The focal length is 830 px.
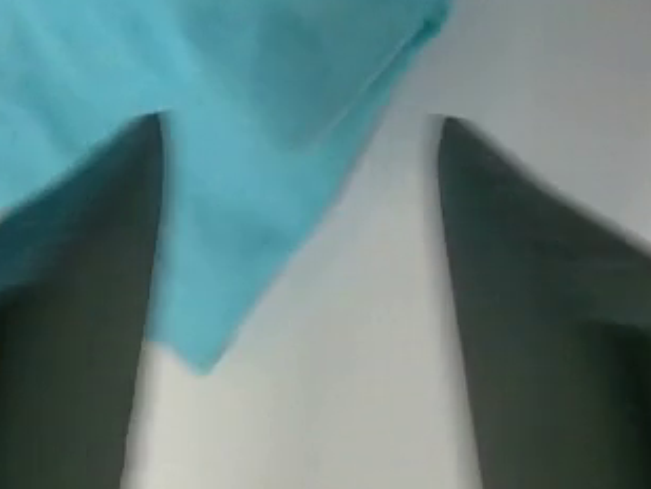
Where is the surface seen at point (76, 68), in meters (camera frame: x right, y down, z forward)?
(-0.069, -0.049, 0.209)

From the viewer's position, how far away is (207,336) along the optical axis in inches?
9.30

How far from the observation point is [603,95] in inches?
7.61

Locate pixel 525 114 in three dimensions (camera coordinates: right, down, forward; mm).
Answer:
(51, -34, 201)

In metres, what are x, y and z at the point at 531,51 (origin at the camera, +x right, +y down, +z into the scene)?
(0.052, -0.050, 0.196)

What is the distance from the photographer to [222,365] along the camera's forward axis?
256 millimetres

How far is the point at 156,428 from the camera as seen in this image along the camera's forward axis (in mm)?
275

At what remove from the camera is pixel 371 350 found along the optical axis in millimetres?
237

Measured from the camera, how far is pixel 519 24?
0.19m

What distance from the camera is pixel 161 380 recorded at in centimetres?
26.7

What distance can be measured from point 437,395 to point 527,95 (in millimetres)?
90

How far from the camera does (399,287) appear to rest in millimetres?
228

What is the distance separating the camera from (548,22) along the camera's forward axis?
0.630 ft
